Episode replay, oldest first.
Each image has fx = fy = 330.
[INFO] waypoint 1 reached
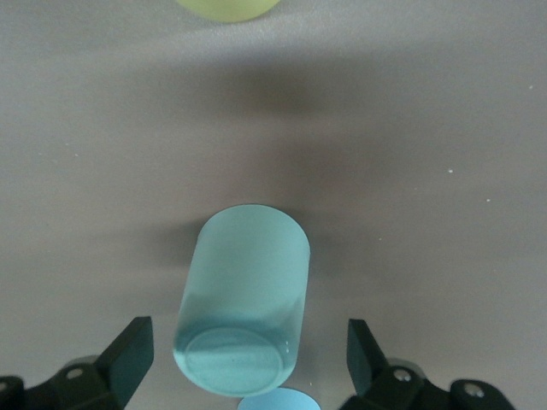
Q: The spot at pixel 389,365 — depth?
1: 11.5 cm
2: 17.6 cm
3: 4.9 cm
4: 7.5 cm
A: 1
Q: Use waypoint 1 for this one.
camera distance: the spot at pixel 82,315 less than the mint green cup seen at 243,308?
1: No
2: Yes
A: 1
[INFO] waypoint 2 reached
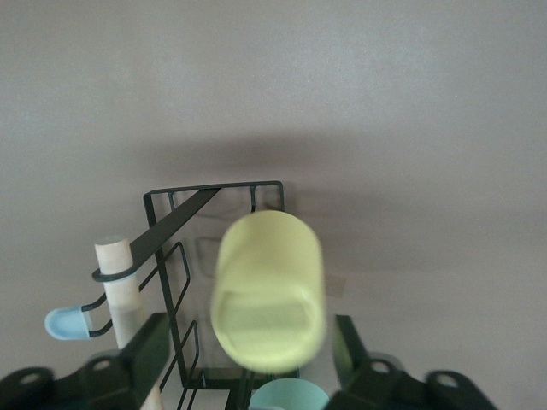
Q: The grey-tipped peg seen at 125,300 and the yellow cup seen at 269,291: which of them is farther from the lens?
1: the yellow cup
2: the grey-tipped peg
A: 1
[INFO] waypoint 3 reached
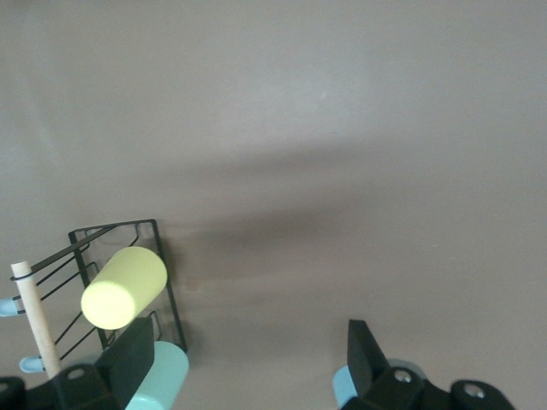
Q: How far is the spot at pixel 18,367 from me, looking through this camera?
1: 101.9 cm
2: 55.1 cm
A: 2
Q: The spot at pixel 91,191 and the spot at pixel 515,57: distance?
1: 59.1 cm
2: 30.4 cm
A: 1
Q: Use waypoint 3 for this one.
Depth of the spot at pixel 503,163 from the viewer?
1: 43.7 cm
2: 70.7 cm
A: 1
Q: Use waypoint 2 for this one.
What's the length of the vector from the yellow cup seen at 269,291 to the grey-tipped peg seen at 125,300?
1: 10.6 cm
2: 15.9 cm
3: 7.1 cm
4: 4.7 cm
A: 3
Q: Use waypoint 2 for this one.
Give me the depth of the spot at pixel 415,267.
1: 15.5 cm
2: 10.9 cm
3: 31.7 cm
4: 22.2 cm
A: 3
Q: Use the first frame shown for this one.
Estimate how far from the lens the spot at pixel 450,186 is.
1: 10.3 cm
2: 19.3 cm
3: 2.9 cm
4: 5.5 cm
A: 2
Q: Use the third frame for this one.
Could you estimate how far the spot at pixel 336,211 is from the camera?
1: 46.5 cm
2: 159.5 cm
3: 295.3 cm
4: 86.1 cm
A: 1
